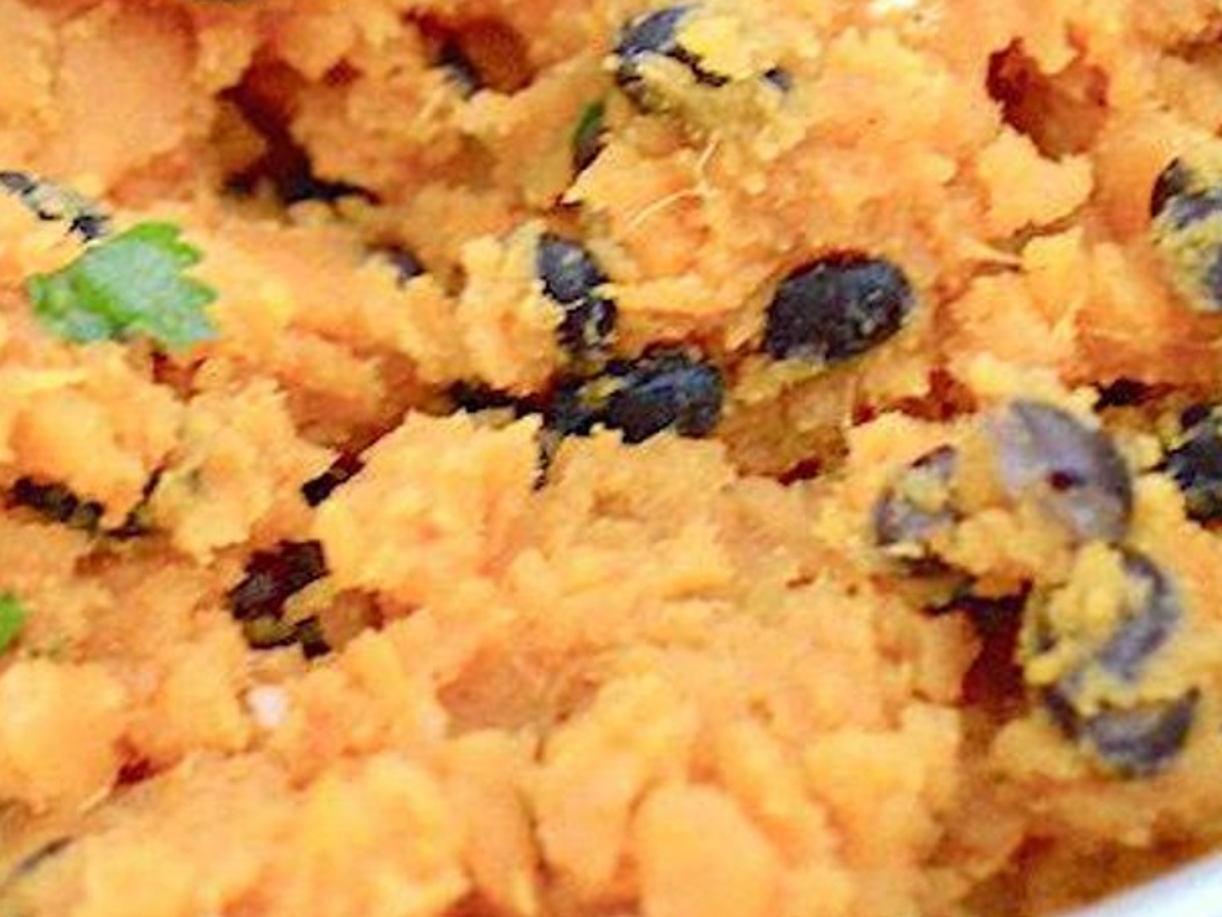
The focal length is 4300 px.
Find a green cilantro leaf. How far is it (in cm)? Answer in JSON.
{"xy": [128, 290], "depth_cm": 31.8}
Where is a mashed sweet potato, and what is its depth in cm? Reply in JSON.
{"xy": [514, 201], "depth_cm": 34.2}
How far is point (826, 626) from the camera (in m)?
0.296
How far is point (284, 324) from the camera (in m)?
0.324
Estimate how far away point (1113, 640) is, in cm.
28.8
